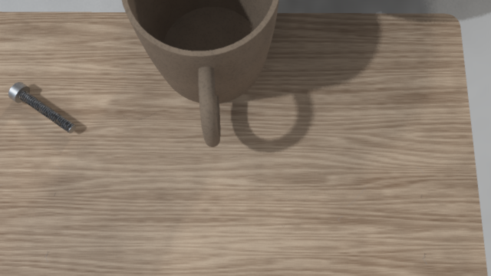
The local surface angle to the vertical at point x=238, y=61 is 1 deg.
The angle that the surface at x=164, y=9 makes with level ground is 85 deg.
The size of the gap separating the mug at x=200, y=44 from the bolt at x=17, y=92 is 0.076 m.
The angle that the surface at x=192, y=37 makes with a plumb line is 90 deg.
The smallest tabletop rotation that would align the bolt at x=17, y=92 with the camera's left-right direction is 34 deg.
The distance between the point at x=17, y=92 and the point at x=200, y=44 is 0.145 m.
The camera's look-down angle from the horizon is 76 deg.
